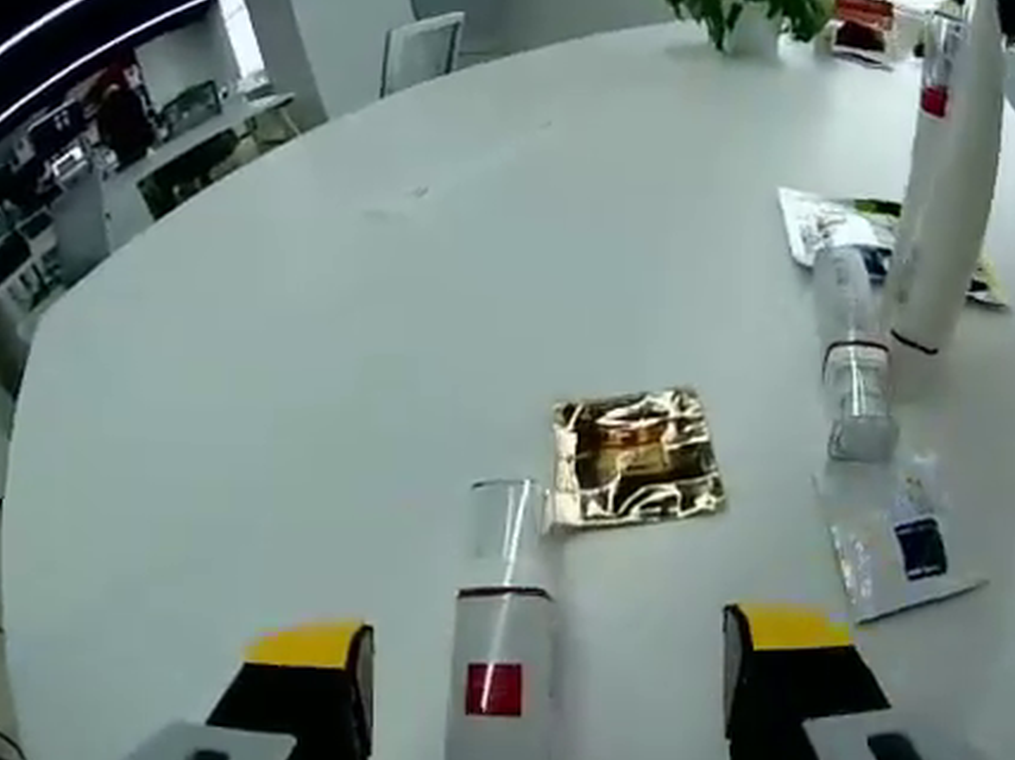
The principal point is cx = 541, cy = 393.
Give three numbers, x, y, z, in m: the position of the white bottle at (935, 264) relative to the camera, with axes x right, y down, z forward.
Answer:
(0.147, -0.044, 0.138)
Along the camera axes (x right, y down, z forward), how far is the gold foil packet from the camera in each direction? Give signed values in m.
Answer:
(0.038, 0.028, 0.193)
